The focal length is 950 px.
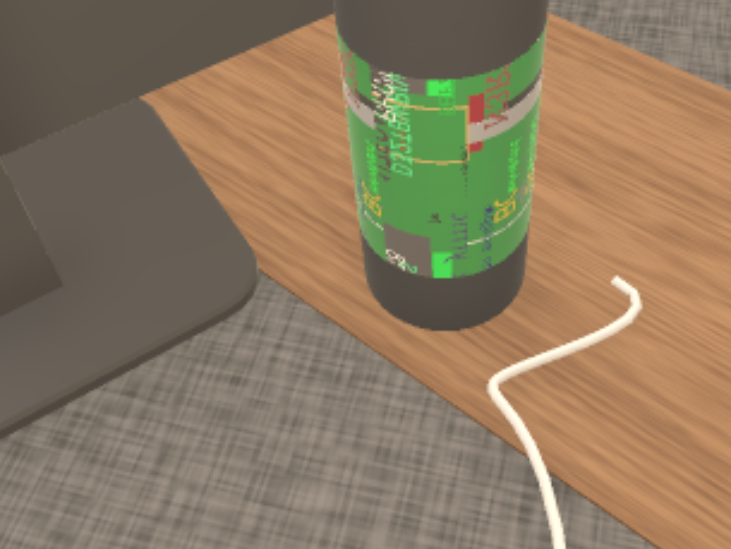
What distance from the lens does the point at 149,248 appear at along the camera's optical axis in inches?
17.96

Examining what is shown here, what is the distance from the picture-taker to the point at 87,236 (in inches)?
18.24

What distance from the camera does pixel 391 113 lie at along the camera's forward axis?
0.327 meters

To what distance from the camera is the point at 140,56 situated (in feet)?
1.350

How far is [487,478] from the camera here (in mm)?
389

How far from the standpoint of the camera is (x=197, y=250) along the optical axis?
1.487ft

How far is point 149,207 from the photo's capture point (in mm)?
472

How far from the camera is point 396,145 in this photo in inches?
13.35

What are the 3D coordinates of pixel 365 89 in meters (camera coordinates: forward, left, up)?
(0.328, 0.000, 0.065)

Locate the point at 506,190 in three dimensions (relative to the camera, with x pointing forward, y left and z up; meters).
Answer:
(0.364, -0.054, 0.033)

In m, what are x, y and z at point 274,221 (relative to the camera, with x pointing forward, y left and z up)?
(0.474, 0.046, 0.027)

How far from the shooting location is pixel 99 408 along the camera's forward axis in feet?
1.381
